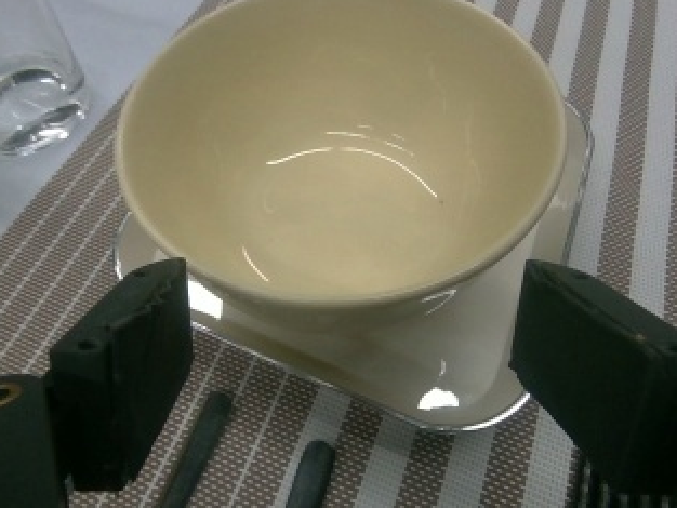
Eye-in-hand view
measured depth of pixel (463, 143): 6.8 inches
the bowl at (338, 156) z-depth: 7.7 inches
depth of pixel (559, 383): 3.3 inches
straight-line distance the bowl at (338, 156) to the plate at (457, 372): 3.8 inches
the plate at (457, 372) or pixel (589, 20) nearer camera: the plate at (457, 372)
